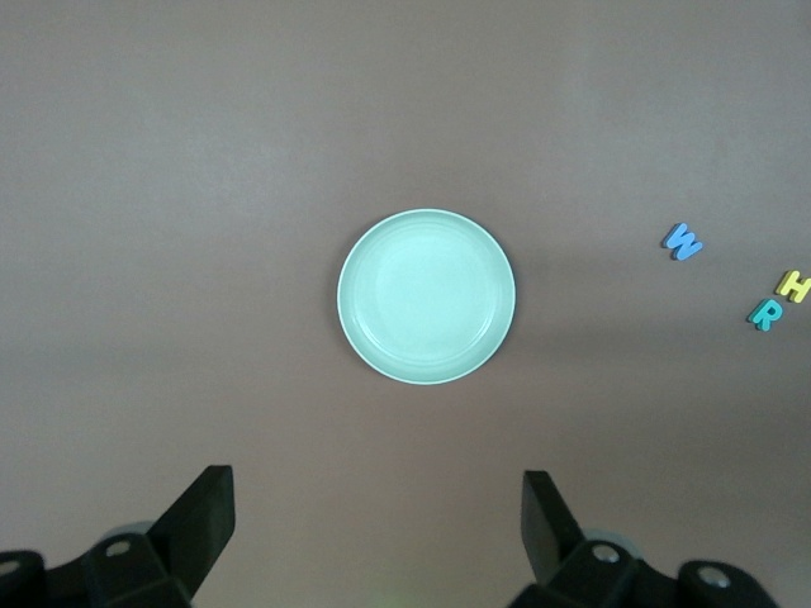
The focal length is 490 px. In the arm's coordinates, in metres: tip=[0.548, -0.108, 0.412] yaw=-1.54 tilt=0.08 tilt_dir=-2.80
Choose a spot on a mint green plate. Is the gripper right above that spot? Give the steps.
Mint green plate: pixel (426, 285)
Going straight down, the gripper lands at: (392, 305)
Offset right in the picture ≈ 0.041 m
Offset up in the picture ≈ 0.023 m
Picture right, in the arm's axes = (cos(yaw), sin(yaw)) = (cos(-1.54), sin(-1.54)) = (0.031, -1.000)
Picture up, in the arm's axes = (-sin(yaw), cos(yaw)) = (1.000, 0.031)
Move = offset right · picture right + offset up · picture up = 0.041 · (0.031, -1.000) + 0.023 · (1.000, 0.031) = (0.024, -0.040) m
New position = tip + move = (0.548, -0.108) + (0.024, -0.040) = (0.572, -0.148) m
Distance to move = √(0.024² + (-0.040)²) = 0.047 m
Lined up (within 0.02 m)? 0.047 ≥ 0.02, so no
